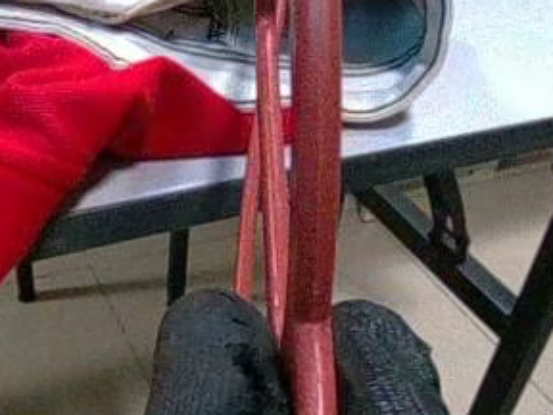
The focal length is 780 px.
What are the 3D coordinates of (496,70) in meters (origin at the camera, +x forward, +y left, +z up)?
(0.368, -0.101, 0.062)

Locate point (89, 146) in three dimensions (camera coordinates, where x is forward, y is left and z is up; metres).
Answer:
(0.221, 0.054, 0.017)

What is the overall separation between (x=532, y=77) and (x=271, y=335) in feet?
1.046

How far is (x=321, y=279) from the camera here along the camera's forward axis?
7.1 cm

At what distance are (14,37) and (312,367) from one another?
0.667 feet

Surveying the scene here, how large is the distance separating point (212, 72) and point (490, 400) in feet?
1.618

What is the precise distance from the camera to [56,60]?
0.240 metres

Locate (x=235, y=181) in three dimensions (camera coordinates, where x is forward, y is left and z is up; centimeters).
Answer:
(26.4, 1.4, 0.8)

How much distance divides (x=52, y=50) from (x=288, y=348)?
0.191 m

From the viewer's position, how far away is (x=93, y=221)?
23.9 centimetres

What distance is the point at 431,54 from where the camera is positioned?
29.7cm

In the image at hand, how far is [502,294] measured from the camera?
2.003 feet

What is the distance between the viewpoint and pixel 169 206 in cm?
25.4

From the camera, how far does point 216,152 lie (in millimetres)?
266

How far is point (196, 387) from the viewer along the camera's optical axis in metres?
0.067

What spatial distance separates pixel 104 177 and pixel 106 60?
40 mm

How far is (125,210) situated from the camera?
244mm

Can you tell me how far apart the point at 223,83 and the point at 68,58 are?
0.058 metres

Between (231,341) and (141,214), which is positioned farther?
(141,214)
